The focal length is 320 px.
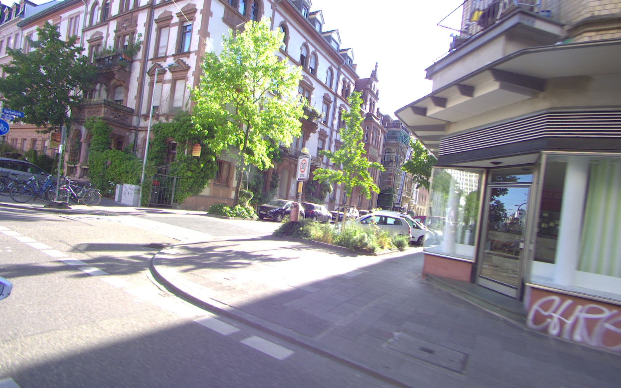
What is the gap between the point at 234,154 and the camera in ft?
71.3

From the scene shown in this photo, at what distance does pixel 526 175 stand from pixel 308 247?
7620mm

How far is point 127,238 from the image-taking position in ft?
27.8

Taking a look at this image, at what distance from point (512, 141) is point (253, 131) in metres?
17.2

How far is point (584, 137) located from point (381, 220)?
11256mm

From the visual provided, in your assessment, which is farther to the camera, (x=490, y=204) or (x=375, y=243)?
(x=375, y=243)

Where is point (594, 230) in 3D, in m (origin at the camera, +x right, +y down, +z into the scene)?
(4.49, 0.42, 5.06)

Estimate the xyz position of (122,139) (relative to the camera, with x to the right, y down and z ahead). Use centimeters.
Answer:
(-1281, -411, 2159)

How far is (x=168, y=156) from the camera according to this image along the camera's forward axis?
65.8 ft

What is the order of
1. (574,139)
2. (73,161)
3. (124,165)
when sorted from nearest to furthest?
(574,139)
(124,165)
(73,161)

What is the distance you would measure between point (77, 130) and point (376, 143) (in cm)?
3173

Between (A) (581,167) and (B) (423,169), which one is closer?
(A) (581,167)

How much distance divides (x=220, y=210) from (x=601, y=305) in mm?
16071

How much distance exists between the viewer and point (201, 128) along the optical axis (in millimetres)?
18575

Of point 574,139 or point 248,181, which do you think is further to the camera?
point 248,181

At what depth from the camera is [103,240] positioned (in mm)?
7804

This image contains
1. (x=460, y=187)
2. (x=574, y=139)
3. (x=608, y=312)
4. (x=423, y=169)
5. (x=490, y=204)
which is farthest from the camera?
(x=423, y=169)

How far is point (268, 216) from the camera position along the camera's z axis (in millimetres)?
20713

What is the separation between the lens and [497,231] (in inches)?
468

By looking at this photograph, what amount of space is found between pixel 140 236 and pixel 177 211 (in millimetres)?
8956

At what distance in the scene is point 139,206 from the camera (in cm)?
1664

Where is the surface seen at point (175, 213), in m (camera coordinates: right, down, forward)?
(-6.97, 0.52, 16.26)

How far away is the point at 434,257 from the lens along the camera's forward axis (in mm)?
7413
